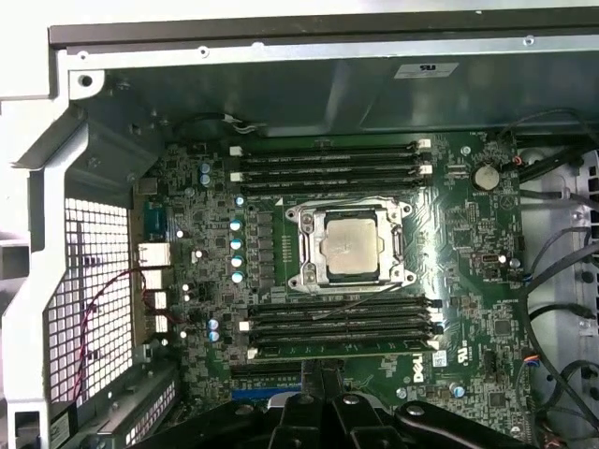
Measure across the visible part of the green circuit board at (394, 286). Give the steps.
Real span ≈ 28.5 cm
Endpoints: (173, 292), (521, 284)
Span in pixels = √((521 - 173)² + (292 - 284)²) = 348 px
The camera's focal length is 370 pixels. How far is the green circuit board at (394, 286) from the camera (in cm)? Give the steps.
Depth = focal length · real span / span in pixels = 370 · 28.5 / 348 = 30.3 cm
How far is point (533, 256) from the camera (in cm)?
31.5
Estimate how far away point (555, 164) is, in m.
0.314
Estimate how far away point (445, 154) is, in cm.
30.6
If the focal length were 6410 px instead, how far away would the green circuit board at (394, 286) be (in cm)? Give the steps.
Depth = focal length · real span / span in pixels = 6410 · 28.5 / 348 = 525.0 cm
